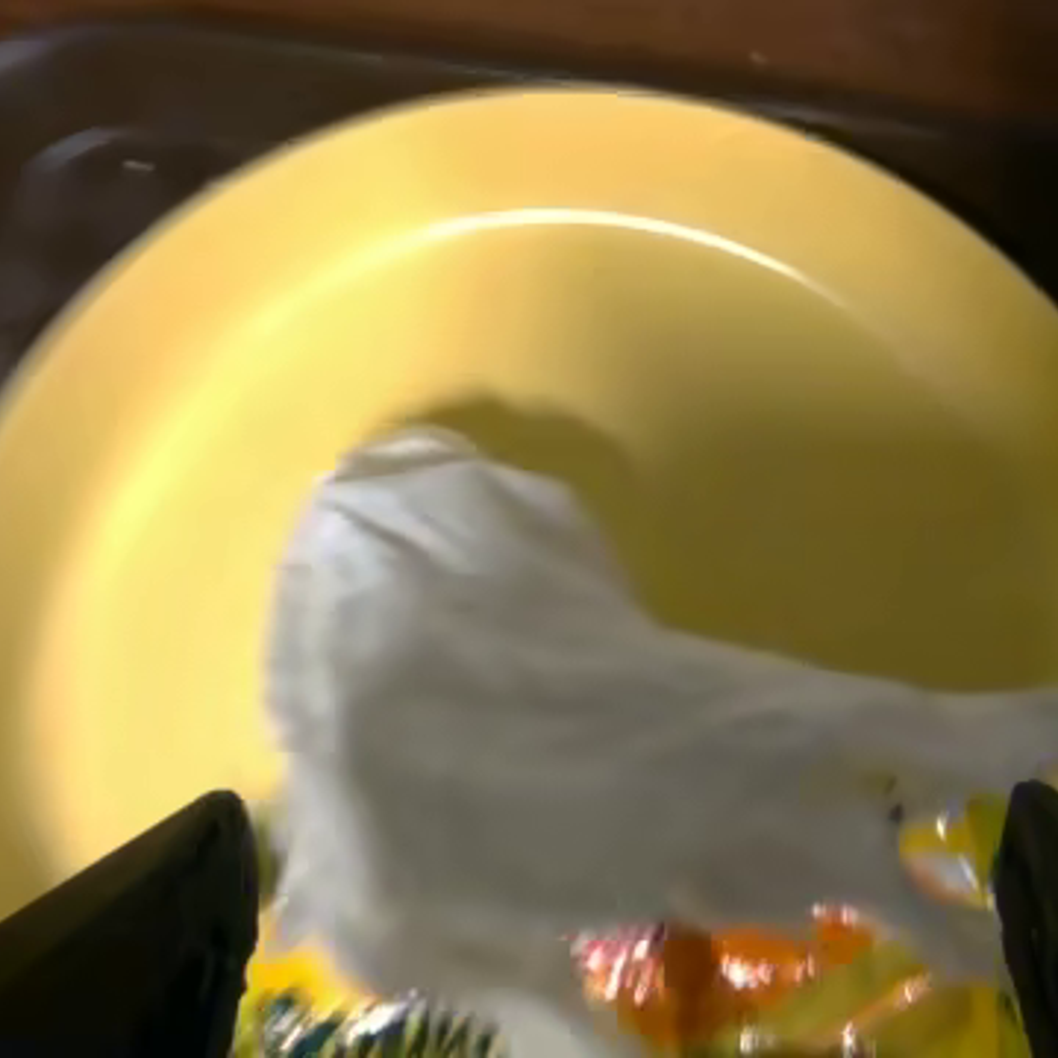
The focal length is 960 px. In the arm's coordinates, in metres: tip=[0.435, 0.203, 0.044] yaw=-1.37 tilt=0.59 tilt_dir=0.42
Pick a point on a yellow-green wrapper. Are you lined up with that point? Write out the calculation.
Yellow-green wrapper: at (703, 985)
Spot straight below the gripper: (655, 807)
Error right in the image ≈ 0.008 m
Error up in the image ≈ -0.020 m
Image right, in the arm's axes = (cos(yaw), sin(yaw)) = (cos(-1.37), sin(-1.37)) = (0.199, -0.980)
Image up, in the arm's axes = (-sin(yaw), cos(yaw)) = (0.980, 0.199)
Move = error right · image right + error up · image up = 0.008 · (0.199, -0.980) + (-0.020) · (0.980, 0.199) = (-0.018, -0.012) m
Target = tip + move = (0.435, 0.203) + (-0.018, -0.012) = (0.417, 0.191) m
Length of the move = √((-0.018)² + (-0.012)²) = 0.022 m
Lined up (within 0.02 m)? 0.022 ≥ 0.02, so no
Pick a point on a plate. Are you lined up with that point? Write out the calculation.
Plate: at (119, 530)
Spot straight below the gripper: (655, 807)
Error right in the image ≈ -0.087 m
Error up in the image ≈ 0.042 m
Image right, in the arm's axes = (cos(yaw), sin(yaw)) = (cos(-1.37), sin(-1.37)) = (0.199, -0.980)
Image up, in the arm's axes = (-sin(yaw), cos(yaw)) = (0.980, 0.199)
Move = error right · image right + error up · image up = -0.087 · (0.199, -0.980) + 0.042 · (0.980, 0.199) = (0.024, 0.094) m
Target = tip + move = (0.435, 0.203) + (0.024, 0.094) = (0.459, 0.297) m
Length of the move = √(0.024² + 0.094²) = 0.097 m
Lined up (within 0.02 m)? 0.097 ≥ 0.02, so no
